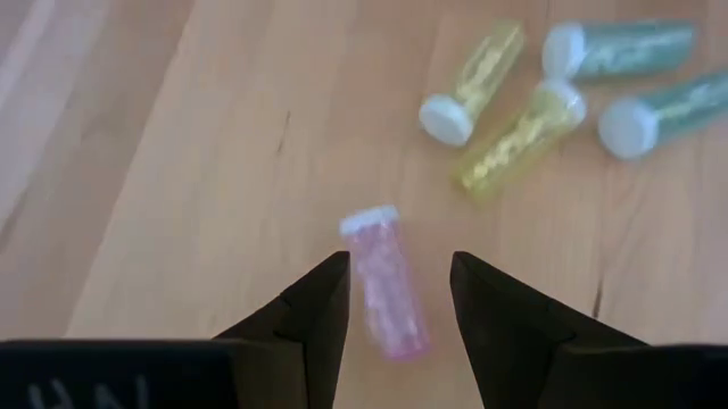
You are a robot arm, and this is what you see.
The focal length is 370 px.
What vertical correction in the tool frame aligns the tool tip with the pink bottle @ (x=387, y=283), in m? Tell me briefly. If it isn't there, say 'None'.
Move 0.032 m down.
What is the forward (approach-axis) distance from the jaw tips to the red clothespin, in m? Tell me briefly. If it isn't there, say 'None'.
None
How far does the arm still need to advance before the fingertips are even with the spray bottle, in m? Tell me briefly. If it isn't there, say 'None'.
None
